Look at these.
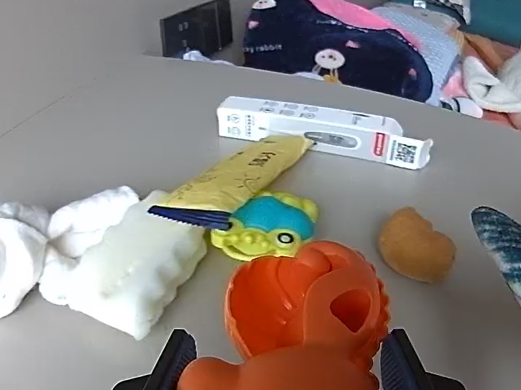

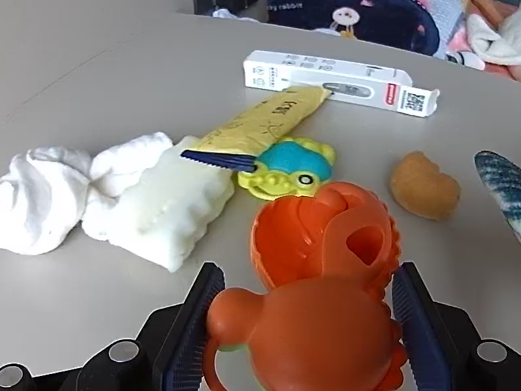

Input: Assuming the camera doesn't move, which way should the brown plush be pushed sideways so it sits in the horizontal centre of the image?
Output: left
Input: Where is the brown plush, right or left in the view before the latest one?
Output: right
